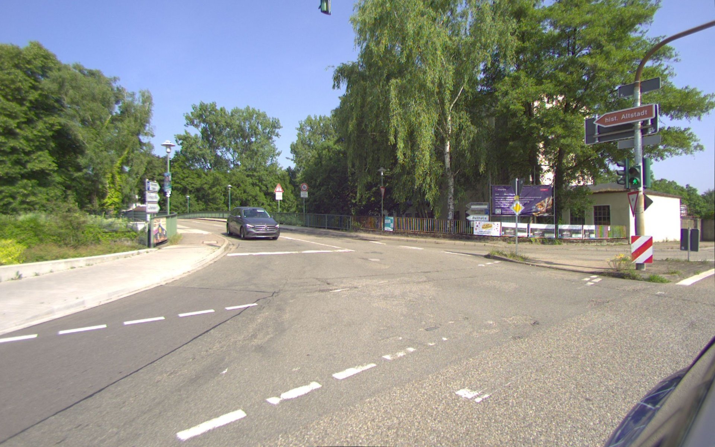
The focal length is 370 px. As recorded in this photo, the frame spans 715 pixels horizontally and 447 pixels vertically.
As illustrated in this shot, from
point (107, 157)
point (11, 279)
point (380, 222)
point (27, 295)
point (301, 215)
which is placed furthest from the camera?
point (107, 157)

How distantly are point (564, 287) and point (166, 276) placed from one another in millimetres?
8841

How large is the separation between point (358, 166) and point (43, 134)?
3038 centimetres

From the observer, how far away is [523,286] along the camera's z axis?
8344 mm

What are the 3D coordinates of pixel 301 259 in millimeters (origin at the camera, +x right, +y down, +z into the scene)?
(-1569, 1197, 11421)

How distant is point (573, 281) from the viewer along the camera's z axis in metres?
9.10

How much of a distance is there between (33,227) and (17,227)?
2.26 feet

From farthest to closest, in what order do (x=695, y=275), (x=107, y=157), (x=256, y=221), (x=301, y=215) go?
(x=107, y=157) > (x=301, y=215) > (x=256, y=221) > (x=695, y=275)

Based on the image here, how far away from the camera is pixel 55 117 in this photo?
1343 inches

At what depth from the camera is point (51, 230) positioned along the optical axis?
35.5ft

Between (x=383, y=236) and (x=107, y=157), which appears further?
(x=107, y=157)

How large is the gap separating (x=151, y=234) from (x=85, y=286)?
5770 millimetres

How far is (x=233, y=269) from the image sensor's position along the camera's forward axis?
9.41 meters

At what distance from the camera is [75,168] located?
1521 inches

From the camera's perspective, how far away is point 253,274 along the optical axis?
29.1 feet

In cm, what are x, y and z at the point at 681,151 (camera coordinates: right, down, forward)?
(1701, -337, 1912)

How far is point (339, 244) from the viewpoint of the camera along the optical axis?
1636 centimetres

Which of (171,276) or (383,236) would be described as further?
(383,236)

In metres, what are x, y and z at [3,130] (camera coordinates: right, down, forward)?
(-29.69, -7.24, 31.41)

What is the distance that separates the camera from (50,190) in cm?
3431

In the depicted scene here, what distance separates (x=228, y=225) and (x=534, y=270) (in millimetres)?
15308

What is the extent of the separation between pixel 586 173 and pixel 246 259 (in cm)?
2040

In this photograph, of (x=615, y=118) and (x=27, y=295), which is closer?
(x=27, y=295)
